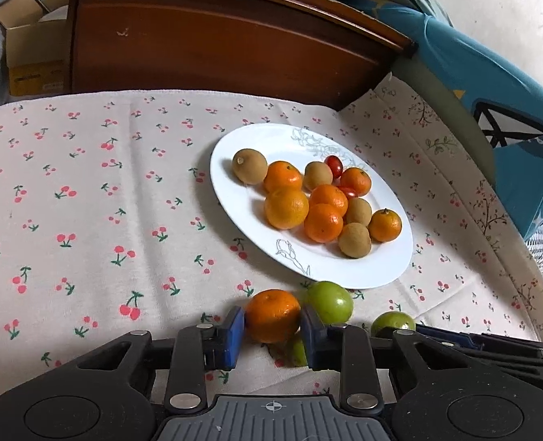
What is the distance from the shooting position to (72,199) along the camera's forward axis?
0.19 meters

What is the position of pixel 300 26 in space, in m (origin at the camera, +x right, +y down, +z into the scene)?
(0.036, -0.249, 0.327)

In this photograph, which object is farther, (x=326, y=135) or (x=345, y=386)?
(x=326, y=135)

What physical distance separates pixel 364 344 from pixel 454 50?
42.2cm

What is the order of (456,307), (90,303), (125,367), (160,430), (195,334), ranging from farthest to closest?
(456,307) → (90,303) → (195,334) → (125,367) → (160,430)

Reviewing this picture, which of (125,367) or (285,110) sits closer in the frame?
(125,367)

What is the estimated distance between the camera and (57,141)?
0.22 metres

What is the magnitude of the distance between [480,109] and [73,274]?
44.1 centimetres

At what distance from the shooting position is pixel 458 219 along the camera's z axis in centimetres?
32.9

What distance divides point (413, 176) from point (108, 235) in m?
0.36

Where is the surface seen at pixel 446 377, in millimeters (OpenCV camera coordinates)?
(44, 38, 59)

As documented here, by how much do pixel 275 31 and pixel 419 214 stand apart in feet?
0.95

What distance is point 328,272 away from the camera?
0.21 meters

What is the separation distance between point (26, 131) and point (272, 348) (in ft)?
0.95

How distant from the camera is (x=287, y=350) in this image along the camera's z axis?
163 mm

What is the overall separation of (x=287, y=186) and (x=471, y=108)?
0.28m

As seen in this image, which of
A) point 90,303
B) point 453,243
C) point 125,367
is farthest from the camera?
point 453,243

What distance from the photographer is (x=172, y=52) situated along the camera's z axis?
0.31 m

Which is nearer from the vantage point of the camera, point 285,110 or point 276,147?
point 276,147

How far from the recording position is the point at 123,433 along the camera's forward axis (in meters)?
0.04

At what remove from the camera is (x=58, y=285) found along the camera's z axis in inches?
5.69

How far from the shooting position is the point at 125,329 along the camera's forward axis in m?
0.14

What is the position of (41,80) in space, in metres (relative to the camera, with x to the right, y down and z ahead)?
(-0.379, -0.240, 0.354)
